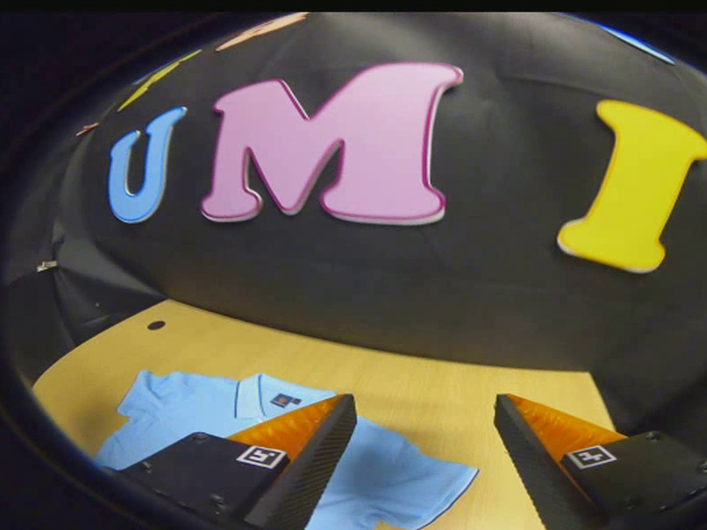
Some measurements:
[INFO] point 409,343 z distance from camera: 0.456 meters
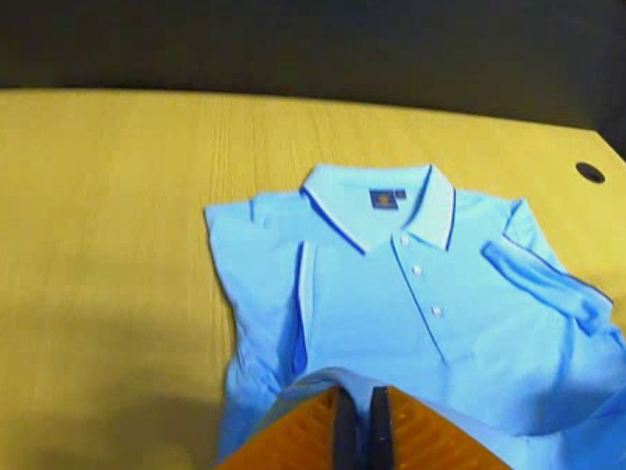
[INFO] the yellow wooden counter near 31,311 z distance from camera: 0.311 meters
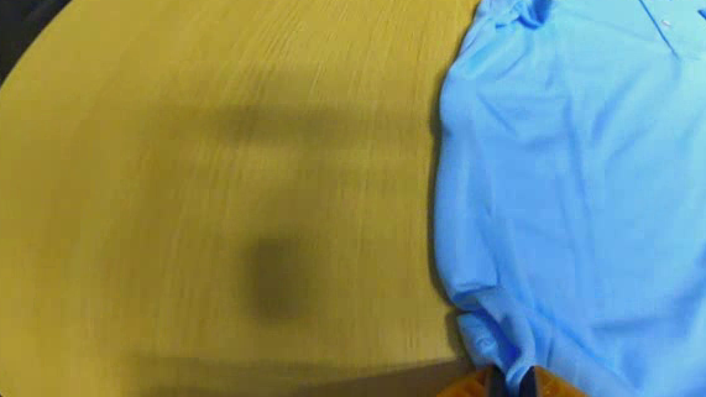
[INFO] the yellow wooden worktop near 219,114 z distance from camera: 0.206 meters
